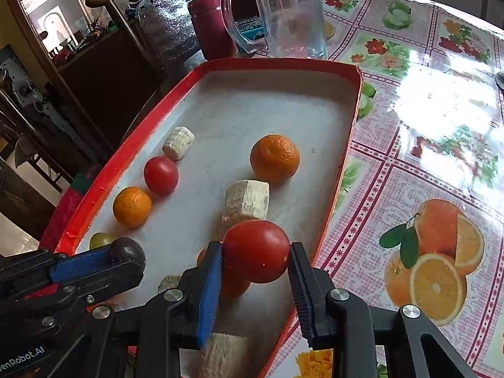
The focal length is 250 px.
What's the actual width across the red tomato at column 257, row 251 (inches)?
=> roughly 1.2 in
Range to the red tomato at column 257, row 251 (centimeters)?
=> roughly 10.5 cm
